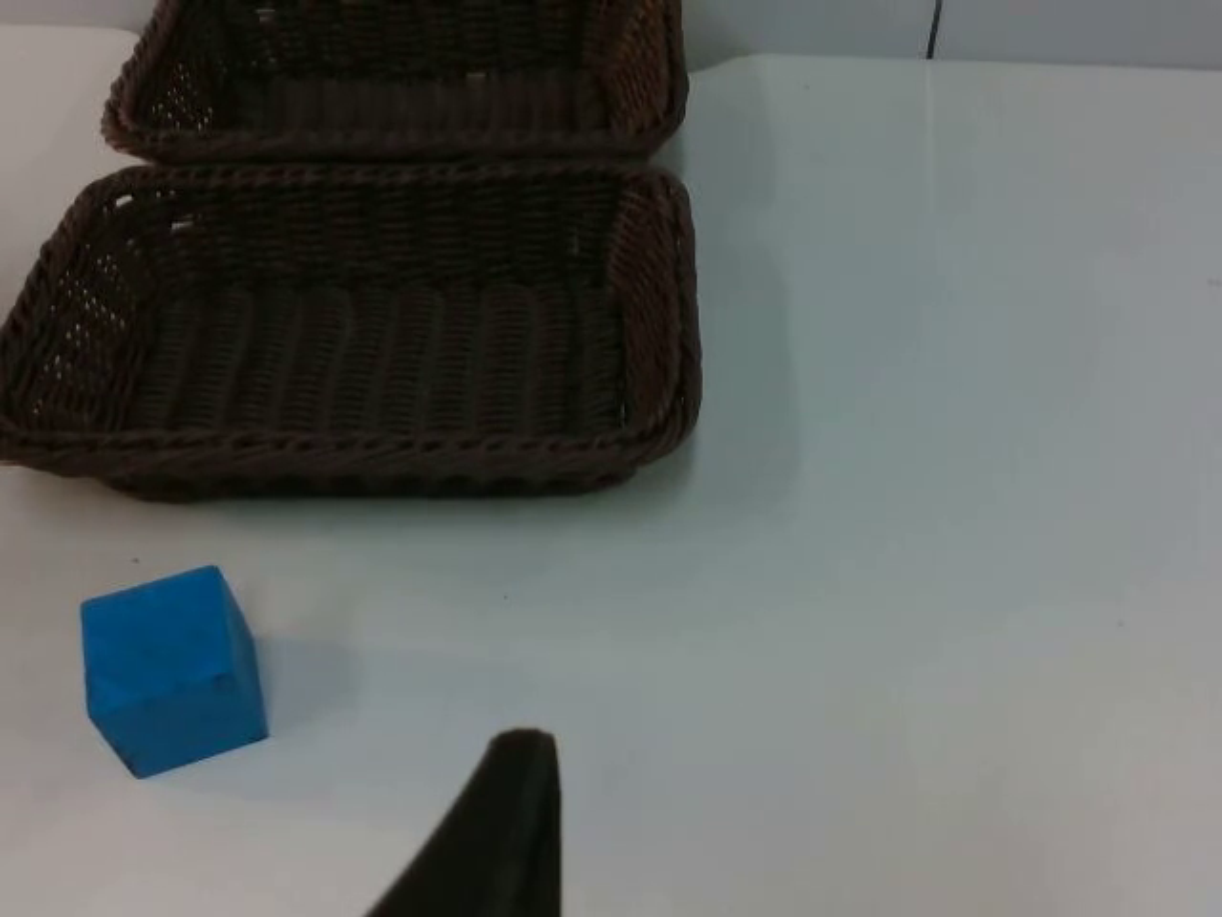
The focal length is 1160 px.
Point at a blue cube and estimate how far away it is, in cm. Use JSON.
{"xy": [172, 669], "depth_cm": 40.5}
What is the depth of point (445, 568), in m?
0.49
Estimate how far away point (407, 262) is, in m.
0.59
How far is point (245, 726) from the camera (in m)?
0.43
